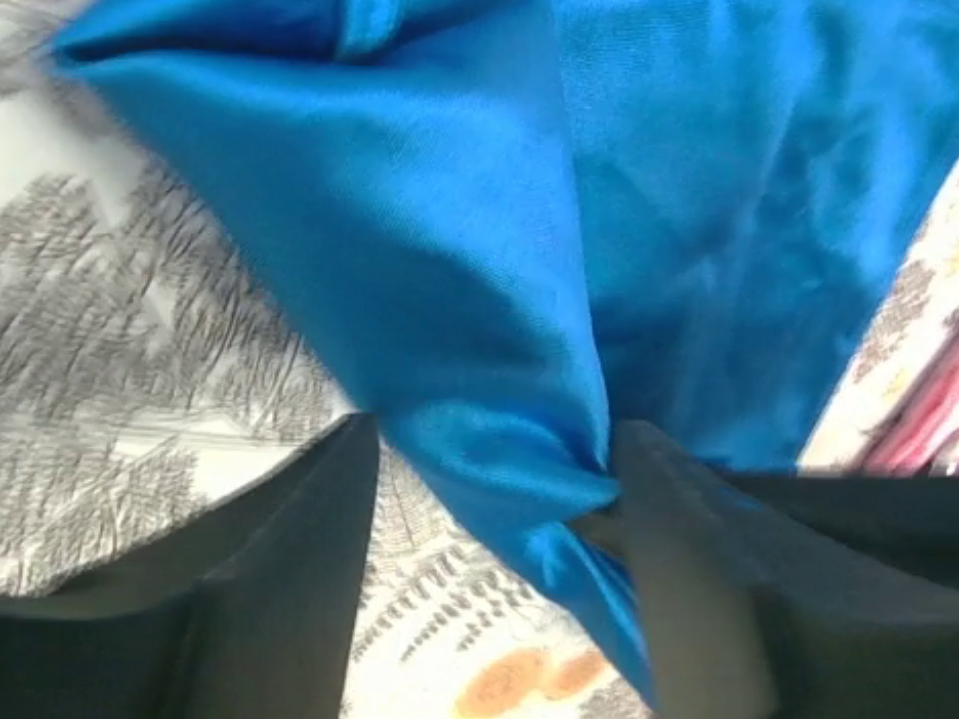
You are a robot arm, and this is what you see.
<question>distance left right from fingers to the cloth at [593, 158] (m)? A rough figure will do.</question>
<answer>Right: 0.02m.</answer>
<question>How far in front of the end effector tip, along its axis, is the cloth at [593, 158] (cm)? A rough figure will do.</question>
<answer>6cm.</answer>
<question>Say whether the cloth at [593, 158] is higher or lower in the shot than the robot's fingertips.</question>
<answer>Higher.</answer>
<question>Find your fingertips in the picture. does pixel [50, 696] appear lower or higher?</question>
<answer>Lower.</answer>
